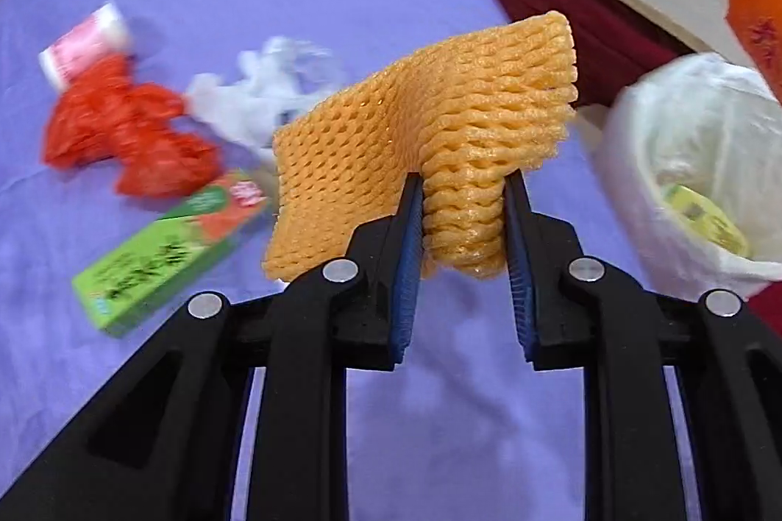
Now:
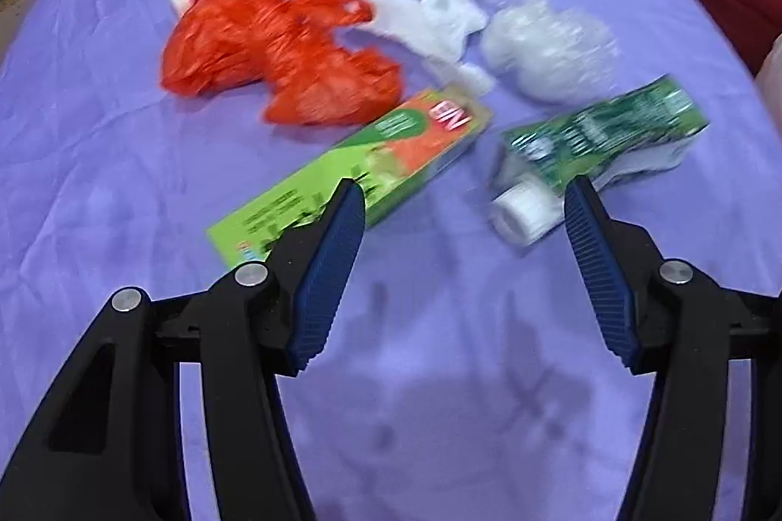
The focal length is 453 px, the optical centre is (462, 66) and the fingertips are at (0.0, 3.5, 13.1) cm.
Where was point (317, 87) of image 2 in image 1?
[150, 167]
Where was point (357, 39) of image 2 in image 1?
[186, 123]
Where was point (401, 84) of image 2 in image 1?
[215, 164]
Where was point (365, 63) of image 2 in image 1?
[187, 147]
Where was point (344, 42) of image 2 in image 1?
[175, 126]
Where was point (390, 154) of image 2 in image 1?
[198, 226]
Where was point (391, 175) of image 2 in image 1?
[198, 243]
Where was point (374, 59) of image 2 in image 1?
[195, 143]
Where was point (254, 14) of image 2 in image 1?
[103, 104]
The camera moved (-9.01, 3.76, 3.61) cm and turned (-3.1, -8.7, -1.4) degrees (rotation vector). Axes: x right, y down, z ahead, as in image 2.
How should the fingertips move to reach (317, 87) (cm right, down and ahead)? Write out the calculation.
Match in image 1: (150, 167)
Lens distortion: too large to triangulate
Depth ≈ 23.5 cm
Right of the camera ≈ -7.8 cm
Down from the camera ≈ 1.1 cm
Offset = (right, down, depth) − fingertips = (-7.8, 1.1, 23.5) − (0.0, 3.5, 13.1) = (-7.8, -2.4, 10.4) cm
If I closed now, would that point be between the fingertips? no
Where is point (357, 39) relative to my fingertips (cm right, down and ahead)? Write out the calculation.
Match in image 1: (186, 123)
Lens distortion: too large to triangulate
Depth ≈ 29.9 cm
Right of the camera ≈ -7.1 cm
Down from the camera ≈ -1.8 cm
Offset = (right, down, depth) − fingertips = (-7.1, -1.8, 29.9) − (0.0, 3.5, 13.1) = (-7.1, -5.3, 16.8) cm
If I closed now, would that point be between the fingertips? no
